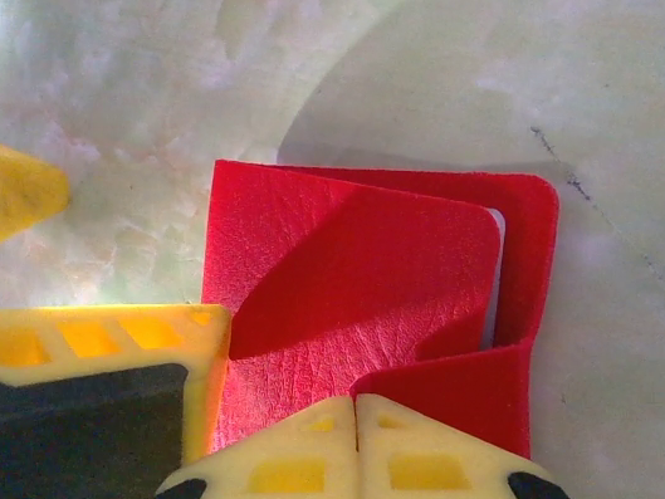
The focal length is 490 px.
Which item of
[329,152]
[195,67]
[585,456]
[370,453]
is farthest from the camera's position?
[195,67]

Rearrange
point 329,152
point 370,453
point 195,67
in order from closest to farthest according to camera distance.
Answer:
point 370,453 < point 329,152 < point 195,67

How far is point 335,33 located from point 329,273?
0.06m

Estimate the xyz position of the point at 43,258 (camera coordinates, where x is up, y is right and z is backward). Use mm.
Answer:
(-3, -108, -185)

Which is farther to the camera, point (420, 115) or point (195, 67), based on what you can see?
point (195, 67)

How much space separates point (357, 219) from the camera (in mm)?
100

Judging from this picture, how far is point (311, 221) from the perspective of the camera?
10.5 centimetres

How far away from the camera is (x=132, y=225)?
158mm

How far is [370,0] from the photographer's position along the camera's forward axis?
11.3cm

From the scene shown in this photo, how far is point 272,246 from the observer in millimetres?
111

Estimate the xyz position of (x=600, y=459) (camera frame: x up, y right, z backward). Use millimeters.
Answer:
(-39, 50, -90)

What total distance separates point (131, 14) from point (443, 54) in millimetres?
110

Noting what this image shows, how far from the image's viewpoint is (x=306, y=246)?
10.6 centimetres

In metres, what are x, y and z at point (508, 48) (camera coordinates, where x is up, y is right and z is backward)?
(0.041, 0.036, -0.097)

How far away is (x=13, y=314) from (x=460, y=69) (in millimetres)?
94

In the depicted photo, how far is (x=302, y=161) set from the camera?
0.12m

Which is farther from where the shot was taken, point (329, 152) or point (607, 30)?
point (329, 152)

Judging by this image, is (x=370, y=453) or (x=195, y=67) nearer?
(x=370, y=453)

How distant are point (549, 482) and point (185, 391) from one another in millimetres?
55

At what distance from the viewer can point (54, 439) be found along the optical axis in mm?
63

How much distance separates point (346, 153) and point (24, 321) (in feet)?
0.24

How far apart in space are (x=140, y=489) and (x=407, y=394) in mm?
47

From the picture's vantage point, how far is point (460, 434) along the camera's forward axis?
7.6 cm
